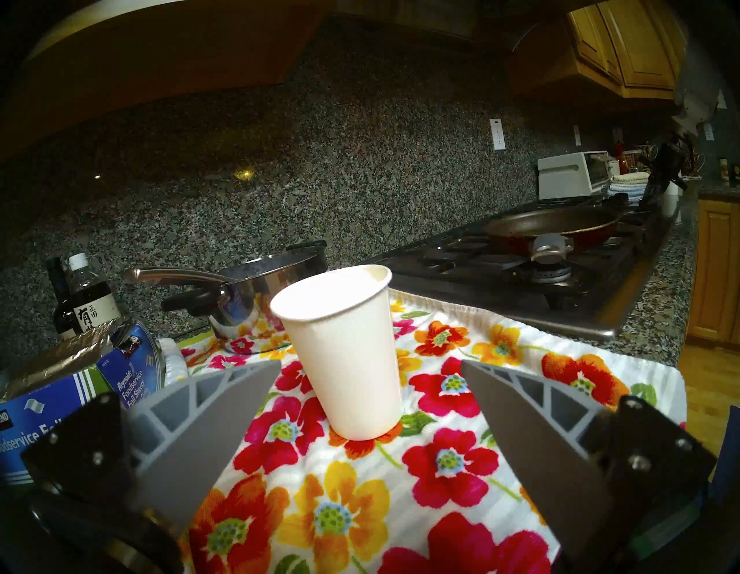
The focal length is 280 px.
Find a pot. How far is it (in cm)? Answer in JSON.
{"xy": [235, 296], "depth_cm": 33.3}
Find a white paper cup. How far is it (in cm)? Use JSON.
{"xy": [335, 314], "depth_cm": 14.8}
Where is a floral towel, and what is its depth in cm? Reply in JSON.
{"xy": [427, 497], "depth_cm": 13.9}
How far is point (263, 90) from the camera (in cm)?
54.6
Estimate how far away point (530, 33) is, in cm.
81.8
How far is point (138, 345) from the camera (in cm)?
26.4
